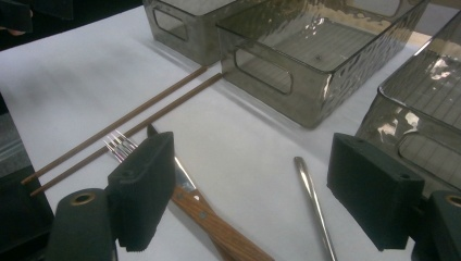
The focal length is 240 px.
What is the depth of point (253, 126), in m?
0.270
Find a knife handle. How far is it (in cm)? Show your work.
Pixel: (243, 248)
Edges: (212, 237), (224, 222)
Size in pixels = sqrt((224 - 212)^2 + (237 - 222)^2) = 19 px
Physical size ≈ 1.4 cm
Depth = focal length * physical size / size in pixels = 240 * 1.4 / 19 = 17.7 cm
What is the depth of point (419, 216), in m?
0.065
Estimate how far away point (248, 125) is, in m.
0.271
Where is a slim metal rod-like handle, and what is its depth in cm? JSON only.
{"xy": [300, 163], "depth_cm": 23.1}
